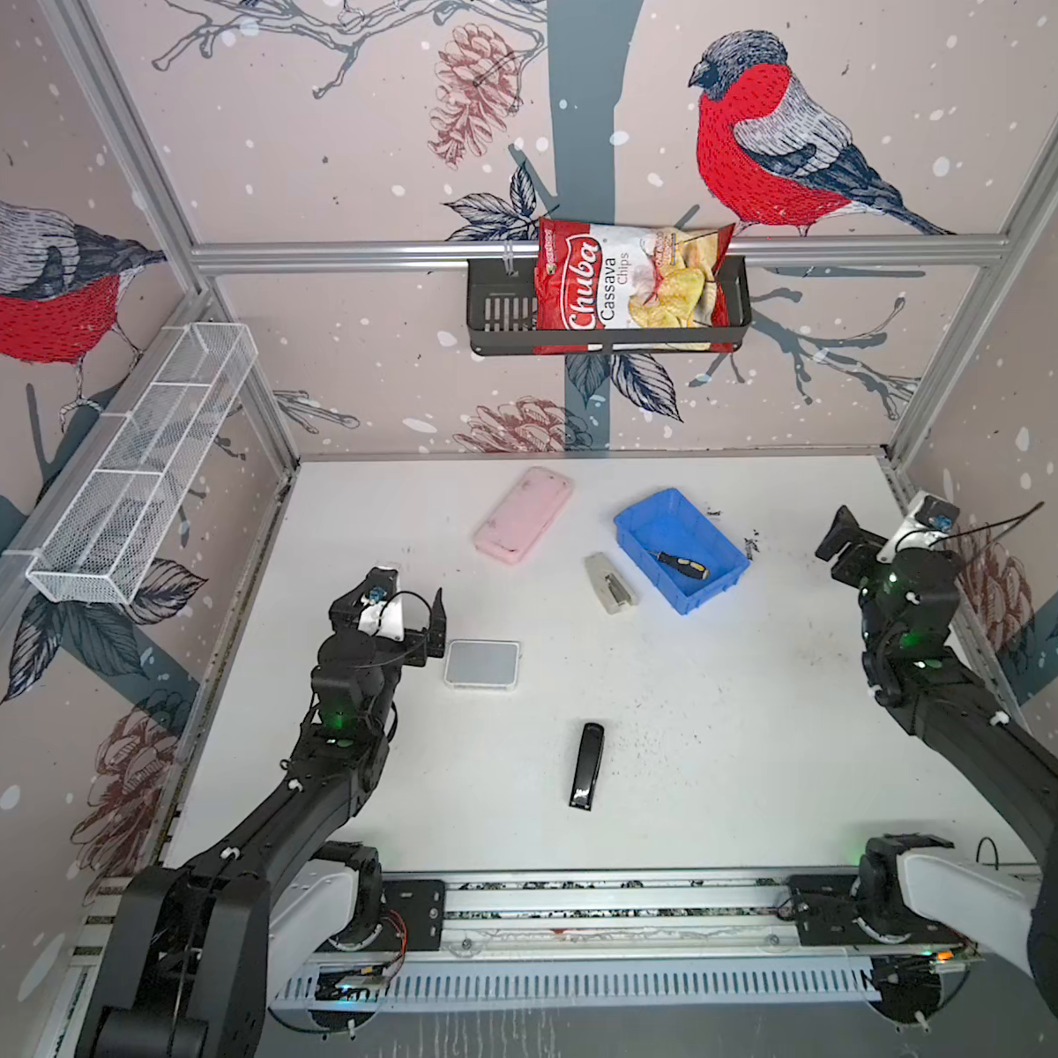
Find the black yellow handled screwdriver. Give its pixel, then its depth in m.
(694, 569), 1.037 m
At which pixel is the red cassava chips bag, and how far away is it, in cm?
(592, 275), 89.0 cm
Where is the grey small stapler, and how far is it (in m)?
(613, 593), 1.002 m
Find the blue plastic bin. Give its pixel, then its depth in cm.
(667, 522), 112.3 cm
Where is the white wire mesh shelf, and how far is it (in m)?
(111, 531), 0.725 m
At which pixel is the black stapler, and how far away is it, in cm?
(583, 791), 81.0 cm
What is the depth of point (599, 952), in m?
0.73
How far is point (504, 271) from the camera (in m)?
0.93
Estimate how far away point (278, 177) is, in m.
0.90
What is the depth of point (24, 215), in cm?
68.6
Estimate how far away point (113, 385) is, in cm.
81.4
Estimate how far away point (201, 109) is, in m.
0.81
